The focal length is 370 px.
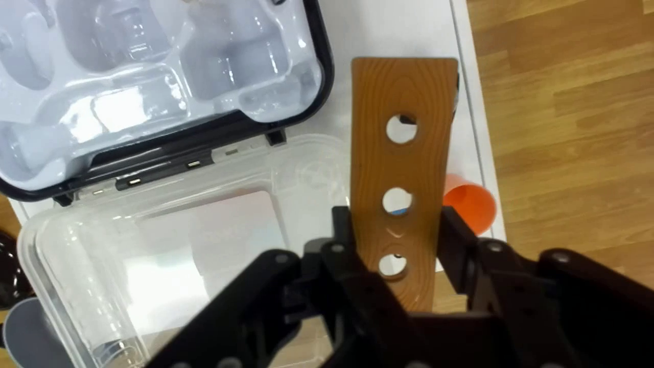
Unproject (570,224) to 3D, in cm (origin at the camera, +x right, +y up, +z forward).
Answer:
(27.9, -4.3, 43.0)

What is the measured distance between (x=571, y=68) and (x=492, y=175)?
0.174 m

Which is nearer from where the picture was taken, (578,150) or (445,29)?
(445,29)

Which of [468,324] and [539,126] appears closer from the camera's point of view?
[468,324]

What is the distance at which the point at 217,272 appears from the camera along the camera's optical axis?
337 millimetres

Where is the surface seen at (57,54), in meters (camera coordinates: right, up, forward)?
(-0.184, 0.090, 0.256)

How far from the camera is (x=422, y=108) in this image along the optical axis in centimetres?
14.4

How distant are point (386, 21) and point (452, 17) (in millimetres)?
51

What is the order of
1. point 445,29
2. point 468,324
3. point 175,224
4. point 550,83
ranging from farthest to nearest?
point 550,83 → point 175,224 → point 445,29 → point 468,324

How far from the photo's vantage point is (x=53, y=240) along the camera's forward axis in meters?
0.315

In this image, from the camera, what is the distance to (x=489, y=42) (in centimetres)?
38.5

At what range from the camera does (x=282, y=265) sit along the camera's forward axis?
0.114 meters

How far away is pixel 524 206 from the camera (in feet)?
1.400

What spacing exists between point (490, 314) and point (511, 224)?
1.228 feet

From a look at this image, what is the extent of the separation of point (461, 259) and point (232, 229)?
8.91 inches

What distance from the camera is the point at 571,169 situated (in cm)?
41.4

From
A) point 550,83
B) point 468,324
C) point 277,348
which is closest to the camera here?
point 468,324

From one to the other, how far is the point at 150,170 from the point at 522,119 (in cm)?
36.7

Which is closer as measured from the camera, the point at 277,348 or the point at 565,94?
the point at 277,348

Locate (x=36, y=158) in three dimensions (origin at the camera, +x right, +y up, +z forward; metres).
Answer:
(-0.222, 0.021, 0.286)

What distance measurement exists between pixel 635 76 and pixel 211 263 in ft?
1.511

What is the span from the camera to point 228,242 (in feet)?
1.071

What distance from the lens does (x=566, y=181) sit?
417 mm
